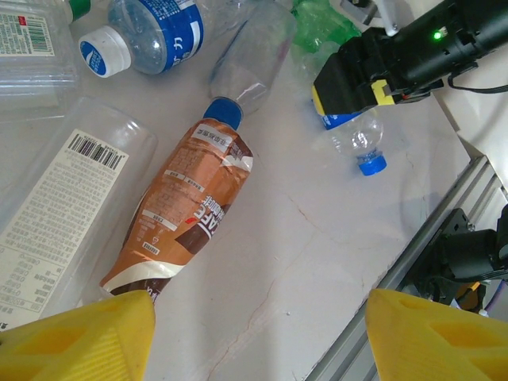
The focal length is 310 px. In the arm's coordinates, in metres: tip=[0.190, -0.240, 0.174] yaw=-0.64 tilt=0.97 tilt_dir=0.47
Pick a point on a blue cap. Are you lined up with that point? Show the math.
Blue cap: at (371, 164)
Where the gripper would land if lowered straight down: (140, 312)
Gap right in the picture ≈ 0.246 m
Gap up in the picture ≈ 0.166 m
Picture right, in the arm's axes = (cos(yaw), sin(yaw)) = (cos(-0.64), sin(-0.64)) = (0.802, -0.597)
Picture up, in the arm's axes = (-sin(yaw), cos(yaw)) = (0.597, 0.802)
Move = gap right × picture right + gap up × picture up = 0.246 × (0.802, -0.597) + 0.166 × (0.597, 0.802) = (0.296, -0.014) m
Goal = tip + move = (0.190, -0.240) + (0.296, -0.014) = (0.486, -0.254) m
Length of the move = √(0.296² + (-0.014)²) = 0.296 m
Lined up (within 0.02 m)? 0.296 ≥ 0.02, so no
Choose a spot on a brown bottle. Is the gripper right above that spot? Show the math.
Brown bottle: at (186, 203)
Where the gripper would land if lowered straight down: (140, 312)
Gap right in the picture ≈ 0.009 m
Gap up in the picture ≈ 0.065 m
Picture right, in the arm's axes = (cos(yaw), sin(yaw)) = (cos(-0.64), sin(-0.64)) = (0.802, -0.597)
Picture up, in the arm's axes = (-sin(yaw), cos(yaw)) = (0.597, 0.802)
Move = gap right × picture right + gap up × picture up = 0.009 × (0.802, -0.597) + 0.065 × (0.597, 0.802) = (0.046, 0.047) m
Goal = tip + move = (0.190, -0.240) + (0.046, 0.047) = (0.236, -0.193) m
Length of the move = √(0.046² + 0.047²) = 0.066 m
Lined up (within 0.02 m)? 0.066 ≥ 0.02, so no
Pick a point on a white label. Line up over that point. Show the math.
White label: at (63, 206)
Where the gripper would land if lowered straight down: (140, 312)
Gap right in the picture ≈ -0.058 m
Gap up in the picture ≈ 0.051 m
Picture right, in the arm's axes = (cos(yaw), sin(yaw)) = (cos(-0.64), sin(-0.64)) = (0.802, -0.597)
Picture up, in the arm's axes = (-sin(yaw), cos(yaw)) = (0.597, 0.802)
Move = gap right × picture right + gap up × picture up = -0.058 × (0.802, -0.597) + 0.051 × (0.597, 0.802) = (-0.016, 0.076) m
Goal = tip + move = (0.190, -0.240) + (-0.016, 0.076) = (0.174, -0.164) m
Length of the move = √((-0.016)² + 0.076²) = 0.078 m
Lined up already (within 0.02 m)? 0.078 ≥ 0.02, so no
